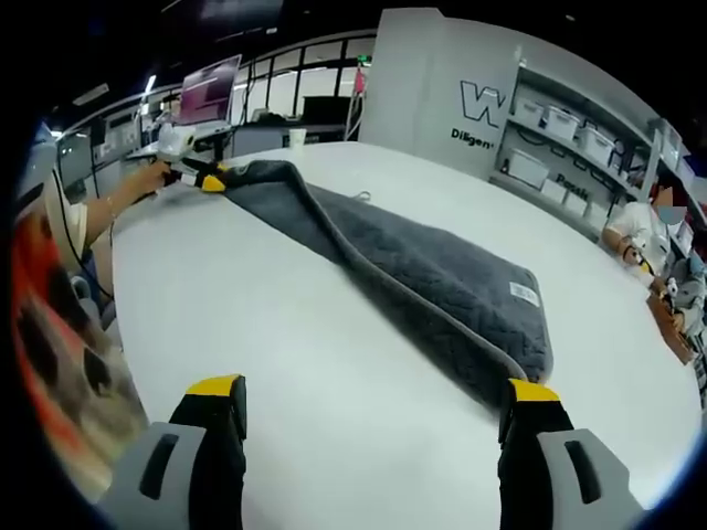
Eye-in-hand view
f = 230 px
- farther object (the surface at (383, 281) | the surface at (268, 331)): The surface at (383, 281)
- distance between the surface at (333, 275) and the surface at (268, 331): 0.099m
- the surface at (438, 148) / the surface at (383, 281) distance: 2.711m
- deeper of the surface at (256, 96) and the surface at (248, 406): The surface at (256, 96)
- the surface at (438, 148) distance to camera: 2.352m
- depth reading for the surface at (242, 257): 0.262m
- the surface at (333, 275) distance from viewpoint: 0.260m
